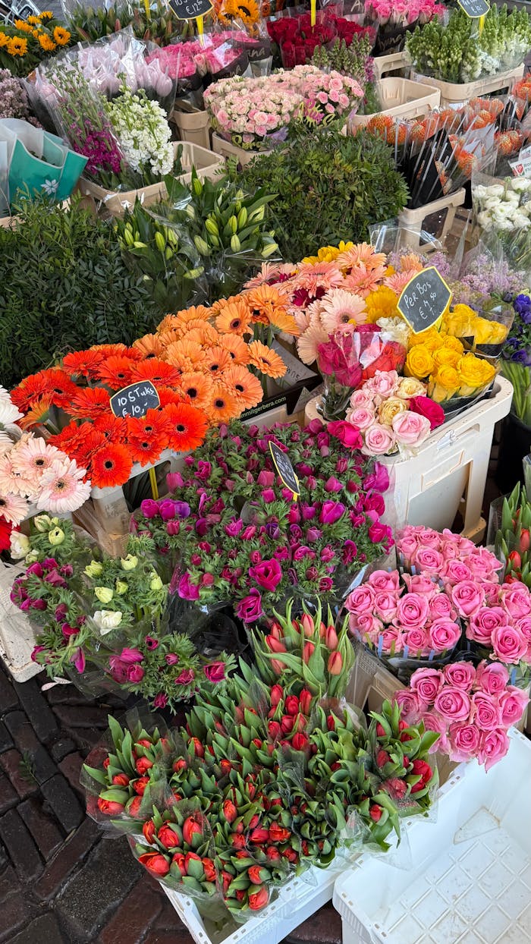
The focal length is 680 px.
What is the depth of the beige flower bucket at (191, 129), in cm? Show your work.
Edge pixels: (204, 110), (204, 148)
True span ~ 18.9 cm
Apparent span = 148 - 110 = 38 px
Distance = focal length * true span / apparent span = 680 * 18.9 / 38 = 338.2 cm
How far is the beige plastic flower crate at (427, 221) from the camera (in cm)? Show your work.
Edge pixels: (398, 224), (464, 201)
True span ~ 28.6 cm
Apparent span = sqrt((464 - 398)**2 + (224 - 201)**2) = 70 px
Distance = focal length * true span / apparent span = 680 * 28.6 / 70 = 277.8 cm
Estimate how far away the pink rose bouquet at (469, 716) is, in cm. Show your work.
Edge pixels: (413, 672), (506, 754)
True span ~ 26.4 cm
Apparent span = sqrt((506 - 413)**2 + (754 - 672)**2) = 124 px
Distance = focal length * true span / apparent span = 680 * 26.4 / 124 = 144.8 cm
